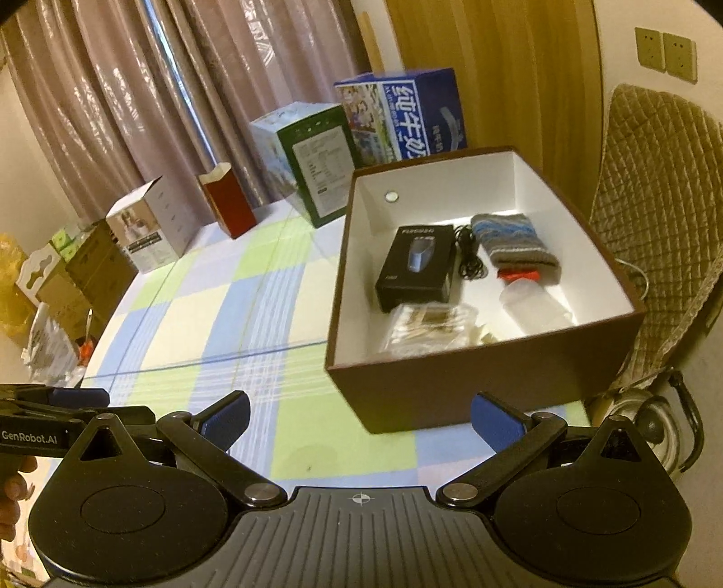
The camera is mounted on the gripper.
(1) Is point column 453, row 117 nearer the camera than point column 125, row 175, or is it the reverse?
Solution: Of point column 125, row 175 and point column 453, row 117, the one nearer the lens is point column 453, row 117.
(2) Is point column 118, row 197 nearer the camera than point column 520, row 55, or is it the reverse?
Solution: Of point column 520, row 55 and point column 118, row 197, the one nearer the lens is point column 520, row 55.
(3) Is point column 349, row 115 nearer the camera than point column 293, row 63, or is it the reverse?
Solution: Of point column 293, row 63 and point column 349, row 115, the one nearer the lens is point column 349, row 115.
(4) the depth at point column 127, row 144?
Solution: The camera is separated from point column 127, row 144 by 123.1 cm.
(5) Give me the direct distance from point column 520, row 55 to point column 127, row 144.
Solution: Measured in 3D, the distance from point column 520, row 55 to point column 127, row 144 is 169.2 cm.
